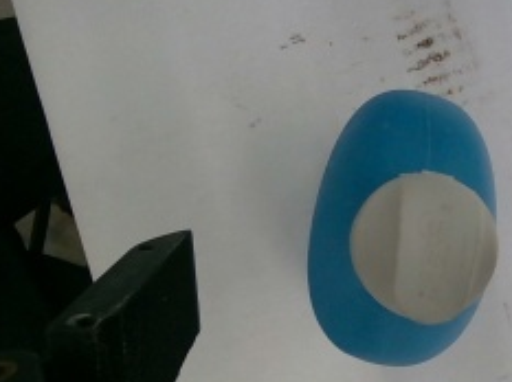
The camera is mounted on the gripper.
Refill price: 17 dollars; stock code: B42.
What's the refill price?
17 dollars
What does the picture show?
A blue container with a round whitish cap, seen from above on a white surface with brown marks, with a dark gripper part nearby.
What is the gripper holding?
Nothing
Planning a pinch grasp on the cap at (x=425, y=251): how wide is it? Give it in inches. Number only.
1.2
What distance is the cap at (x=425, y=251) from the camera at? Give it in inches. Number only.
3.8
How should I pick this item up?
Grip it gently by its narrower sides and keep it upright.
